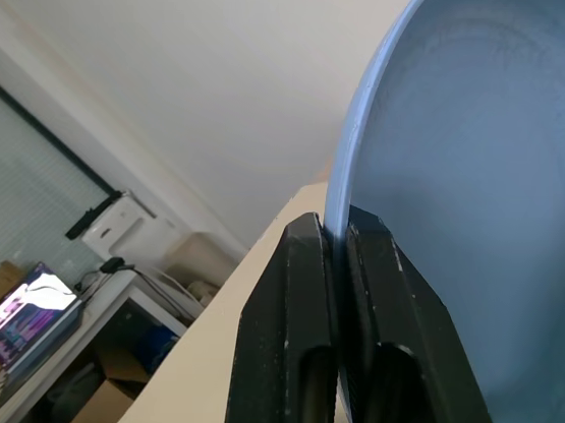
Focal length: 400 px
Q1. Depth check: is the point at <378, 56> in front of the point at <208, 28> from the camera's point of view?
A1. yes

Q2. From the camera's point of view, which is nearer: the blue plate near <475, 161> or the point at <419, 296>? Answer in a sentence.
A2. The nearer one is the point at <419, 296>.

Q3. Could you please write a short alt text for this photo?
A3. Black gripper holding a blue plate by its rim

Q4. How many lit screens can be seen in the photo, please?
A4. One

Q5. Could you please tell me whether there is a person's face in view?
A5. No, there isn't.

